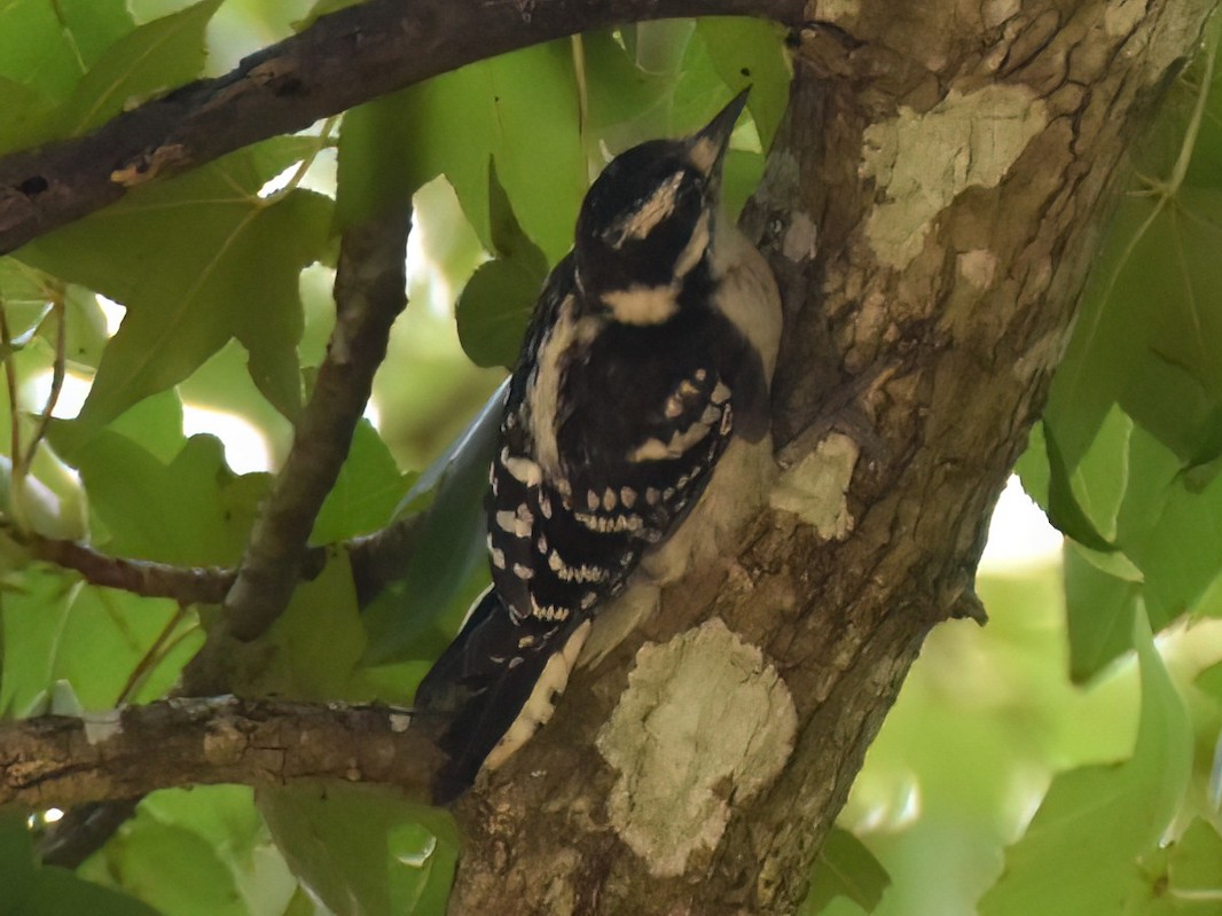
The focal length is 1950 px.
The distance separating the woodpecker at column 608, row 431 and the pale lichen patch at column 694, row 742 is roughly 7.2 cm.
Of the pale lichen patch at column 694, row 742 and the thin twig at column 214, row 582, the one in front from the camera's view is the pale lichen patch.
By my estimate, the woodpecker at column 608, row 431 is 41.6 cm from the camera.
The range from the camera to the green leaf at column 1201, row 318 is 42.0 cm.
